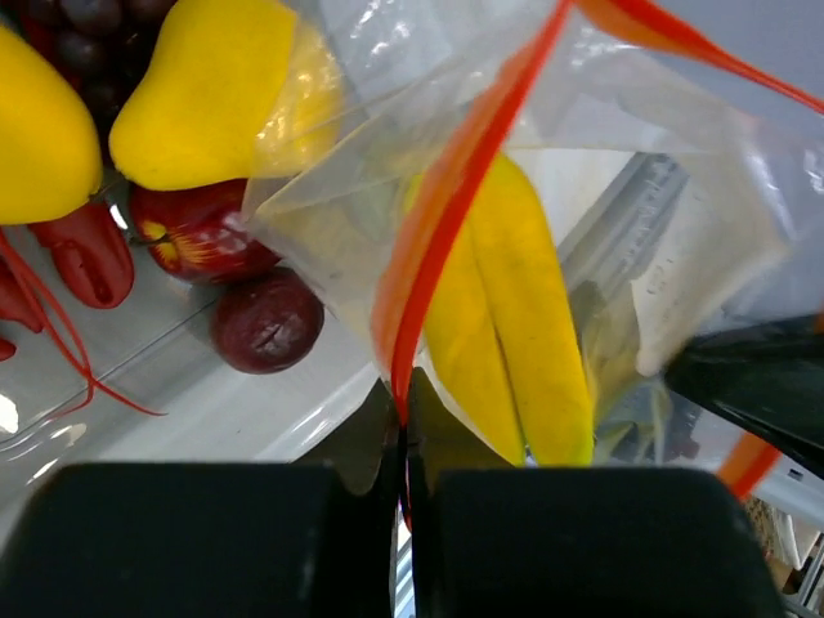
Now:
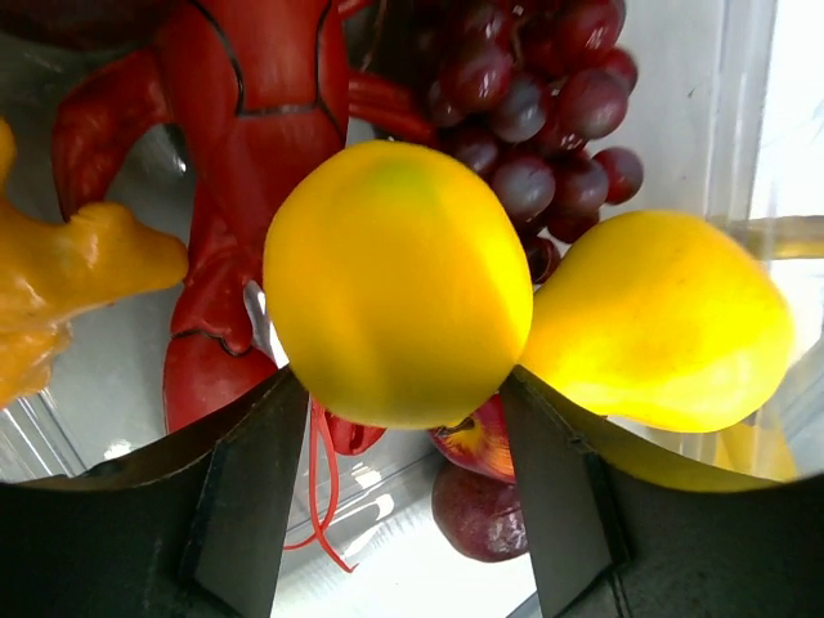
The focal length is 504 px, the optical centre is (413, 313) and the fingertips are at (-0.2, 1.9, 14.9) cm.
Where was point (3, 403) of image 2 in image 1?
out of view
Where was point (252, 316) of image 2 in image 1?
out of view
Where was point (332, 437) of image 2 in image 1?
[73, 290]
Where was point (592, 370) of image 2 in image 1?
[168, 125]
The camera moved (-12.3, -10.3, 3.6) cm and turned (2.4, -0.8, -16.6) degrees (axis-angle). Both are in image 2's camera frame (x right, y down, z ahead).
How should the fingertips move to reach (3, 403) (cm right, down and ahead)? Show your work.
Match in image 1: out of view, so can't triangulate
Depth by eye ≈ 14.3 cm
Right of the camera ≈ -11.8 cm
Down from the camera ≈ 2.6 cm
From the fingertips = (right, down, depth) − fingertips = (-11.8, 2.6, 14.3) − (-0.2, 1.9, 14.9) = (-11.6, 0.7, -0.6) cm
Would closing now pinch that exact spot? no
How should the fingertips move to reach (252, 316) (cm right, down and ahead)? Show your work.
Match in image 1: out of view, so can't triangulate
Depth by eye ≈ 16.9 cm
Right of the camera = (x − centre x) × depth / focal length = (252 − 413) × 16.9 / 504 = -5.4 cm
Down from the camera = (y − centre y) × depth / focal length = (316 − 313) × 16.9 / 504 = 0.1 cm
From the fingertips = (right, down, depth) − fingertips = (-5.4, 0.1, 16.9) − (-0.2, 1.9, 14.9) = (-5.2, -1.8, 2.0) cm
Would closing now pinch that exact spot? no
